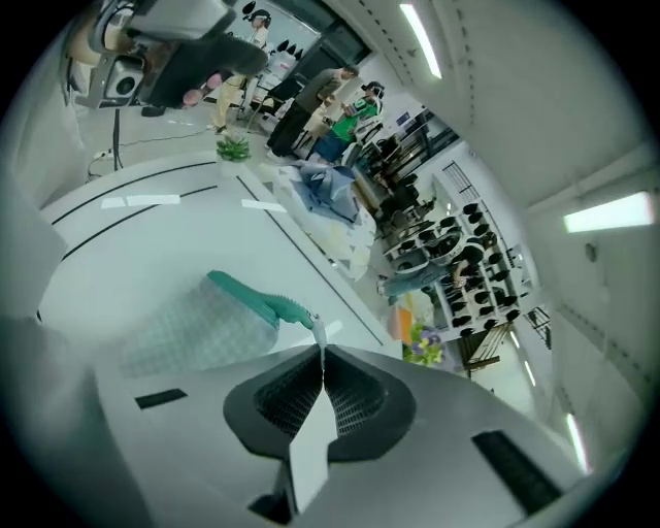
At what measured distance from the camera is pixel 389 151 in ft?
13.474

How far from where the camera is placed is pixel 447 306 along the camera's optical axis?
2.376 m

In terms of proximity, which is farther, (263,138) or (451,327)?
(451,327)

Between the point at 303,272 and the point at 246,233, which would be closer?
the point at 246,233

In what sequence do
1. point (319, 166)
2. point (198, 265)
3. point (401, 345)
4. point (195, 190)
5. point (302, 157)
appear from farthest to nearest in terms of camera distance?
point (302, 157) → point (319, 166) → point (401, 345) → point (195, 190) → point (198, 265)

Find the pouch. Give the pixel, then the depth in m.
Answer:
(191, 329), 0.156 m

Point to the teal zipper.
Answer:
[256,300]

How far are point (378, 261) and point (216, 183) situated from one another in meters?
2.594

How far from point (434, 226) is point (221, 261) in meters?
2.920

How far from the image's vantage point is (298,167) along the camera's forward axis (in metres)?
0.745

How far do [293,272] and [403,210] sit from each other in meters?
3.267

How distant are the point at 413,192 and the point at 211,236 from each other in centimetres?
348.3

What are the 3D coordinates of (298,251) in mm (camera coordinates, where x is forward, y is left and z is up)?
(330, 57, 40)

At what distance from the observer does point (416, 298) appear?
239.1cm

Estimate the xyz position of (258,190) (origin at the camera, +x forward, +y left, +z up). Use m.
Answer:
(0.323, 0.155, 0.185)

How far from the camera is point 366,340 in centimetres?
34.7

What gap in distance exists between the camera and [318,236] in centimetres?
68.5

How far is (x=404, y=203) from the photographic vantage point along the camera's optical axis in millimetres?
2765

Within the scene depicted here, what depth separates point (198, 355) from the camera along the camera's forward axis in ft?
0.486
